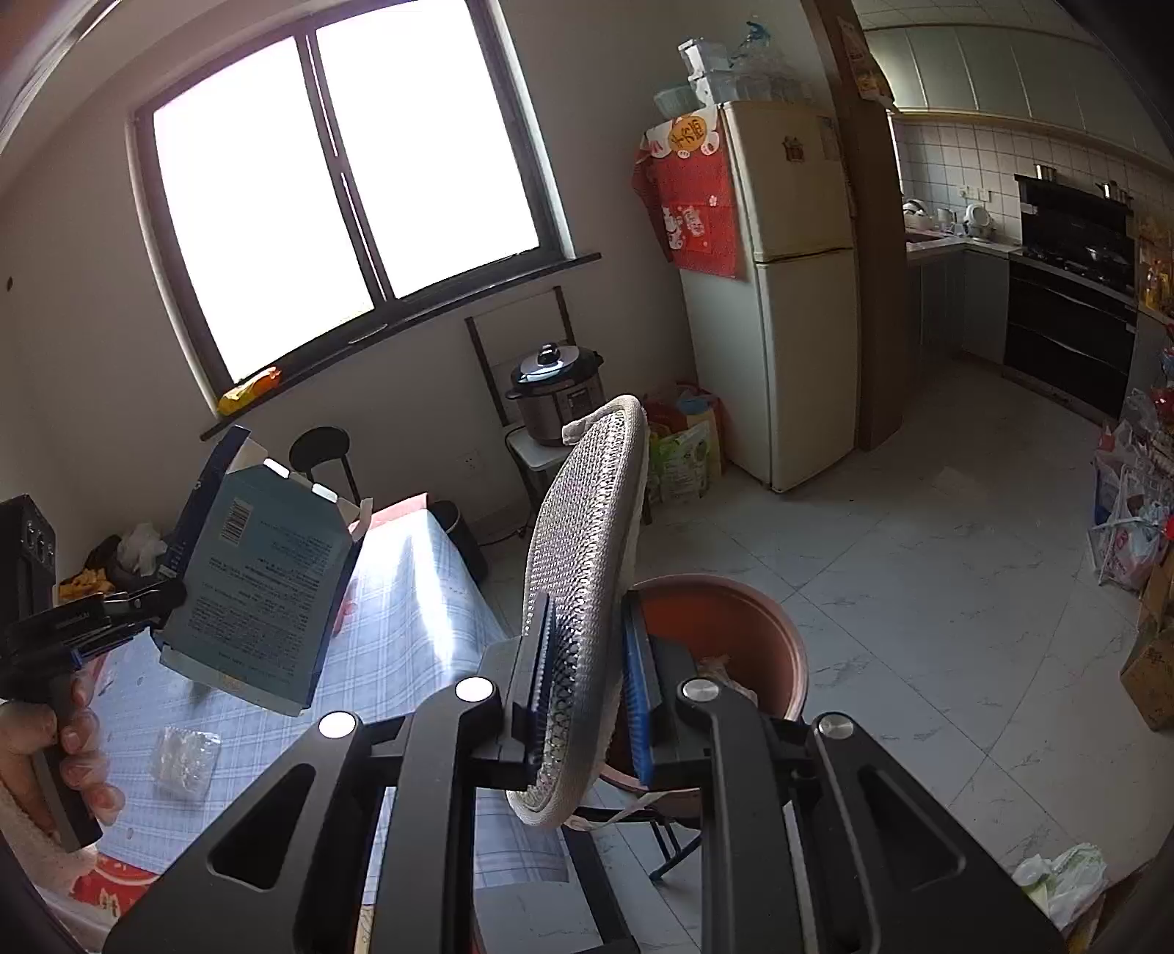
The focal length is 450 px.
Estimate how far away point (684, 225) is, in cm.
132.5
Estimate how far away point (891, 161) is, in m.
1.036
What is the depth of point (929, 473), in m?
1.434
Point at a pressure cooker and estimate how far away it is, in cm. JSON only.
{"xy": [556, 389], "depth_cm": 126.8}
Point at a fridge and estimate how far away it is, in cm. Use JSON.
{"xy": [776, 332], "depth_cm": 122.5}
